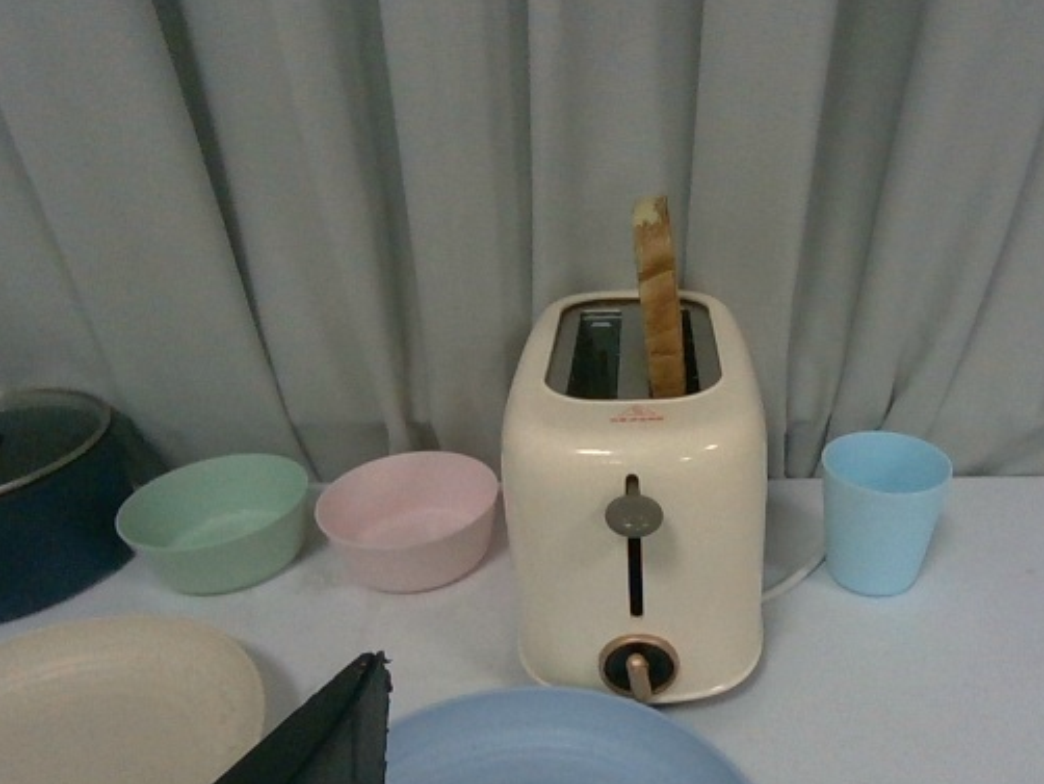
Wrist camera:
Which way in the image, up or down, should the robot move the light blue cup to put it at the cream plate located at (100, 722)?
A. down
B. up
A
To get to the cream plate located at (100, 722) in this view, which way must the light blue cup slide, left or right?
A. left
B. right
A
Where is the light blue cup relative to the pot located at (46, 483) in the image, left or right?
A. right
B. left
A
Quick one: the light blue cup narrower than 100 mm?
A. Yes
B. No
A
